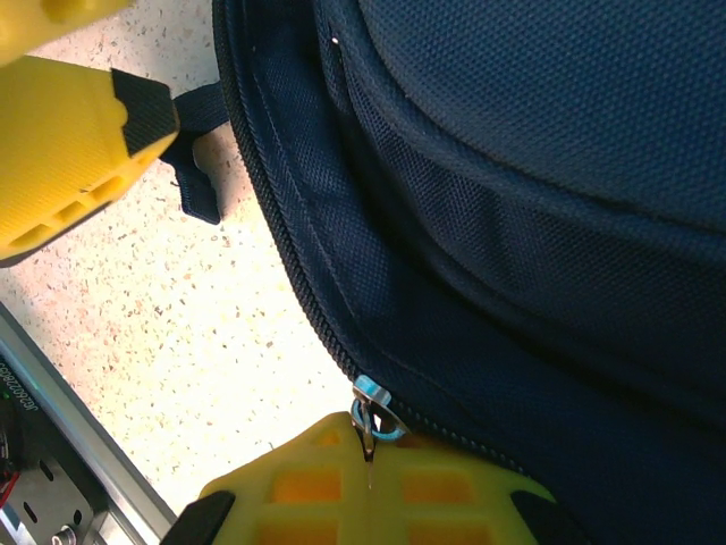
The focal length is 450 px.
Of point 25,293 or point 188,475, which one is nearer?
point 188,475

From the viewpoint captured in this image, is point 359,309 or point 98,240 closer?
point 359,309

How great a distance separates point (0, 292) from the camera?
0.280 m

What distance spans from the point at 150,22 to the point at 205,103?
60 mm

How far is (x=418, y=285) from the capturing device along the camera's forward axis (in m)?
0.096

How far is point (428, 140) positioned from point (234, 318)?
0.141 meters

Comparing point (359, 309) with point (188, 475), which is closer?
point (359, 309)

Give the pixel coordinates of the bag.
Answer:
(511, 227)

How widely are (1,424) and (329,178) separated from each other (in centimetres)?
29.0

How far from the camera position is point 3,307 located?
28.2 cm

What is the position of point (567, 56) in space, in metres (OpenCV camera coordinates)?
(0.029, -0.031, 0.062)

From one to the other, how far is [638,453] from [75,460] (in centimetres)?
29.5

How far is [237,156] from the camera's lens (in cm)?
18.3

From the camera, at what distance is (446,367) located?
86mm

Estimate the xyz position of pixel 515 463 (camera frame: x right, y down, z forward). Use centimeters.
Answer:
(2.7, 3.3, 7.8)

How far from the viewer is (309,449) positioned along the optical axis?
2.98 inches

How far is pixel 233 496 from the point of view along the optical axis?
0.062 metres

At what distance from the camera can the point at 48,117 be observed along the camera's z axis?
114 millimetres
